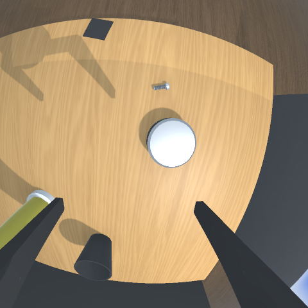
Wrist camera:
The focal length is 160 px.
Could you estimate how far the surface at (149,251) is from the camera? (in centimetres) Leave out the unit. 35.5
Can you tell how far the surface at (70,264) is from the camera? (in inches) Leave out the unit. 13.8
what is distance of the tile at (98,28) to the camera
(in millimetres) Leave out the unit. 219
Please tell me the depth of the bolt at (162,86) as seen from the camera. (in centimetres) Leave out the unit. 25.6
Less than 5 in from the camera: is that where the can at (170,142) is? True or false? false
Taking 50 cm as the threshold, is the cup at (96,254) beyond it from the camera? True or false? false
